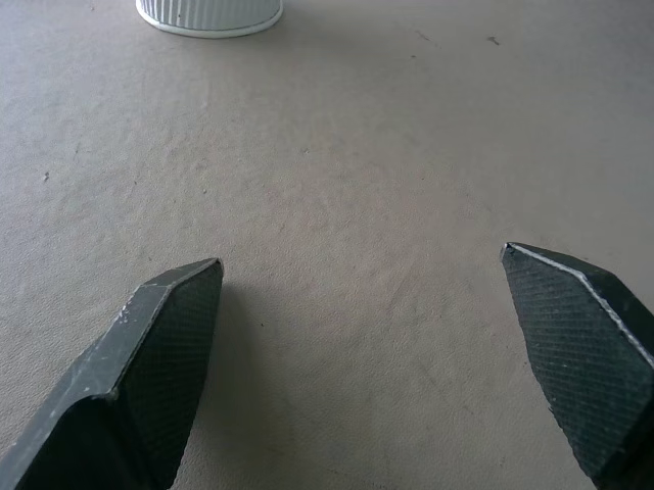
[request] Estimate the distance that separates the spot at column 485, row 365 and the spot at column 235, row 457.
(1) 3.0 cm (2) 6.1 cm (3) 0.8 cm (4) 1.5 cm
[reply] 2
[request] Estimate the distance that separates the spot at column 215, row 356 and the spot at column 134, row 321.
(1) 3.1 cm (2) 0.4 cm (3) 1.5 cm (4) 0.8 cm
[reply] 1
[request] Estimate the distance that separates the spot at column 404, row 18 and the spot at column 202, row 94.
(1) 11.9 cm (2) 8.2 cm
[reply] 1
